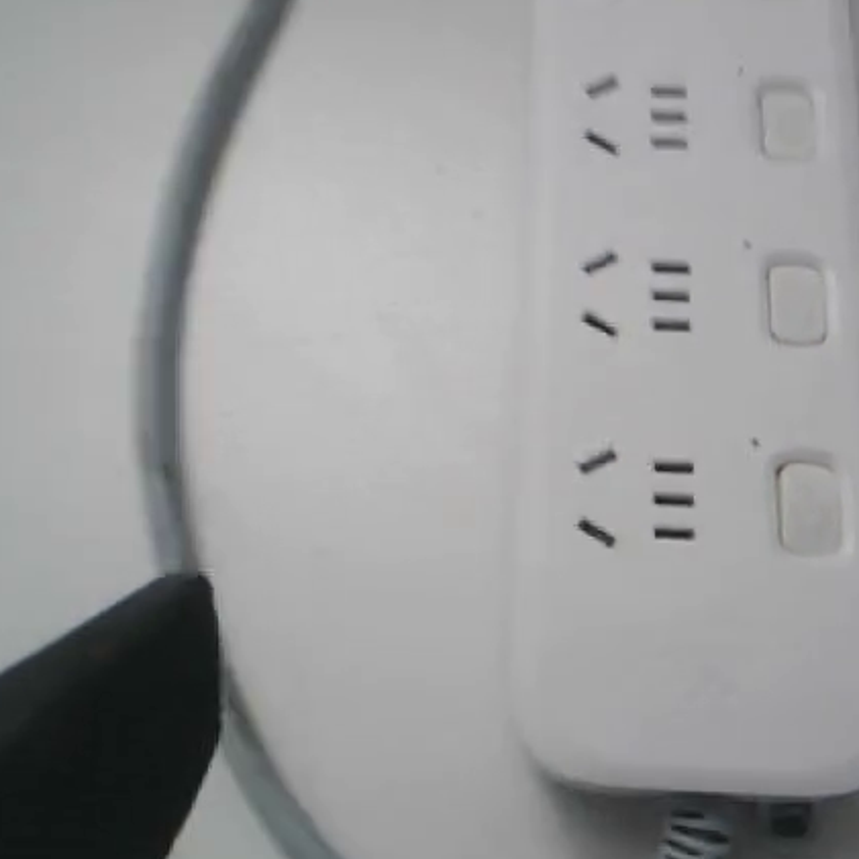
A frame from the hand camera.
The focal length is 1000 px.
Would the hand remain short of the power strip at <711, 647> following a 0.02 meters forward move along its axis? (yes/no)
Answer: Yes
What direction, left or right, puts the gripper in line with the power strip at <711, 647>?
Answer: Right
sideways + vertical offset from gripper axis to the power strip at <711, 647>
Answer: 0.024 meters to the right, 0.031 meters down
